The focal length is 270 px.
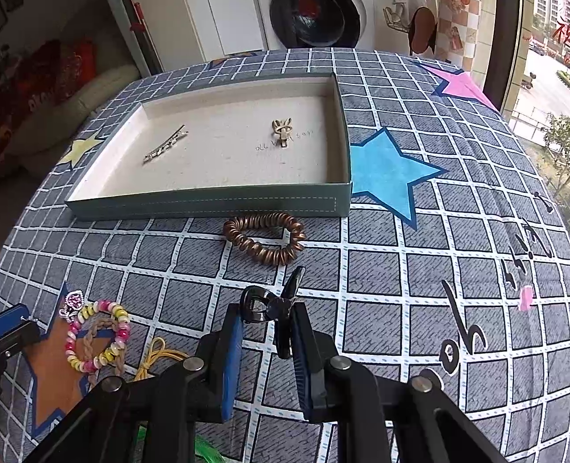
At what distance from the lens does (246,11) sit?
1.088m

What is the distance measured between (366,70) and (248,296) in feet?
1.390

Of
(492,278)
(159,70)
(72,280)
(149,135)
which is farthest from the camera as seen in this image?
(159,70)

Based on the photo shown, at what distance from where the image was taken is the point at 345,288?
0.174m

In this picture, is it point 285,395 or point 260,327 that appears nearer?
point 285,395

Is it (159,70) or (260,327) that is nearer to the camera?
(260,327)

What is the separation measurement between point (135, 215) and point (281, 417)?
212mm

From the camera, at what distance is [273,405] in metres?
0.135

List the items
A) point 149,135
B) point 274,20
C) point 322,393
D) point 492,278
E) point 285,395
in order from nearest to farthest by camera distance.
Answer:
point 322,393, point 285,395, point 492,278, point 149,135, point 274,20

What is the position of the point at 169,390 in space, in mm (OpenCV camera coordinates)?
(-29, 41, 57)

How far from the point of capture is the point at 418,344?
14.6 centimetres

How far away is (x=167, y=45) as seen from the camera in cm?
95.1

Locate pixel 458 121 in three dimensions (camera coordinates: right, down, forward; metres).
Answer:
(0.224, -0.143, 0.277)

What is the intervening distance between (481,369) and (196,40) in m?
1.395

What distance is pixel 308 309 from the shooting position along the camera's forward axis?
0.169 meters

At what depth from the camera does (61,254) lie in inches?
8.82

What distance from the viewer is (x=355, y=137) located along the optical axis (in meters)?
0.267

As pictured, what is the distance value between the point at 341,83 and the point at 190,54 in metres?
1.054

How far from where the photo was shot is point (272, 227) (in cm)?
21.2

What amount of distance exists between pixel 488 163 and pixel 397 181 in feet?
0.413

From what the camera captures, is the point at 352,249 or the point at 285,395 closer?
the point at 285,395

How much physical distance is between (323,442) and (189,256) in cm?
16.3

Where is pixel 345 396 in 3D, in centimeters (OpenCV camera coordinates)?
(1.7, 4.4, 6.2)
